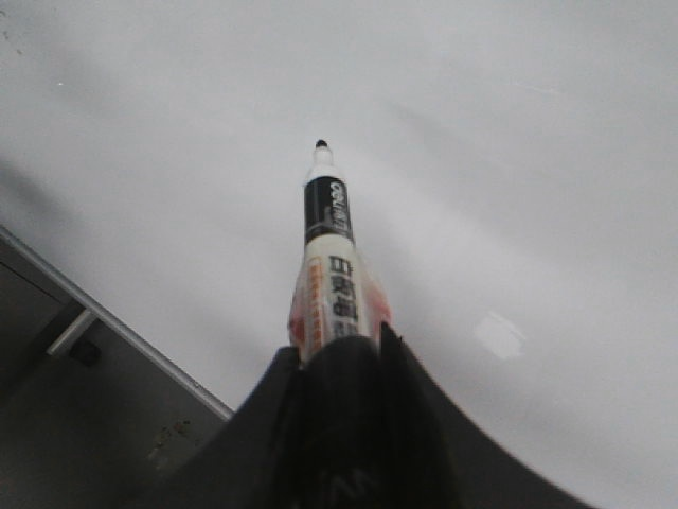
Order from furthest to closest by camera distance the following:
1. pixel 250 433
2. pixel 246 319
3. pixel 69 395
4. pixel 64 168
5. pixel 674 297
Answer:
pixel 69 395 > pixel 64 168 > pixel 246 319 > pixel 674 297 > pixel 250 433

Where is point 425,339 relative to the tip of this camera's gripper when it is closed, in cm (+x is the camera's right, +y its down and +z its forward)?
(4.8, 2.4, 18.2)

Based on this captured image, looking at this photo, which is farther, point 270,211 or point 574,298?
point 270,211

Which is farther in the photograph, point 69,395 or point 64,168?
point 69,395

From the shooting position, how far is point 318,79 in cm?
27.8

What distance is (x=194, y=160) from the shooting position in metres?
0.353

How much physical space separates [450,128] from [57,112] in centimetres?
33.3

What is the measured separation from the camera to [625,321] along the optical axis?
22.8 cm

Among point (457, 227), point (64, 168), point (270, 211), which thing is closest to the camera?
point (457, 227)

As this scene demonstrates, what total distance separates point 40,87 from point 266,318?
10.38 inches

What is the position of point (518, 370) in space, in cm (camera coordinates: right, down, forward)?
(9.4, 6.6, 26.9)

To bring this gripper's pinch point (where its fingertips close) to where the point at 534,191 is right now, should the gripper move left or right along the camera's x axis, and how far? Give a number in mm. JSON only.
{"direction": "right", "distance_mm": 85}

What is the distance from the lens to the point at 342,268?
0.136 meters

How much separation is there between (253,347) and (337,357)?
305mm

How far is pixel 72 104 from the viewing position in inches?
16.05

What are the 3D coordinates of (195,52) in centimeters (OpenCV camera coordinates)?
(-8.4, -11.4, 31.6)

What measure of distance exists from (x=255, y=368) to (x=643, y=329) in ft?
0.895

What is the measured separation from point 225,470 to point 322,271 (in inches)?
2.73

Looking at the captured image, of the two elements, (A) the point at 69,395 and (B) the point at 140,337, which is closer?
(B) the point at 140,337

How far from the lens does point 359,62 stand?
0.862 ft

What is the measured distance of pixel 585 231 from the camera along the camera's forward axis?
0.739 ft

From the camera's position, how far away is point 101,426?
1.172m

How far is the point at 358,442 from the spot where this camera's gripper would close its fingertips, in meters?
0.037

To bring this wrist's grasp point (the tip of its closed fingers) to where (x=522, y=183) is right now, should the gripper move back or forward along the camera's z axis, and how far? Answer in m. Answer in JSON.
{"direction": "forward", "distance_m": 0.119}

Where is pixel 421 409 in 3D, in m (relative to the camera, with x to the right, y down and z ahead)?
(0.013, 0.026, 0.080)

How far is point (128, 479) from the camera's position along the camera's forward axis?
3.634 ft

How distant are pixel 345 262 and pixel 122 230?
350 mm
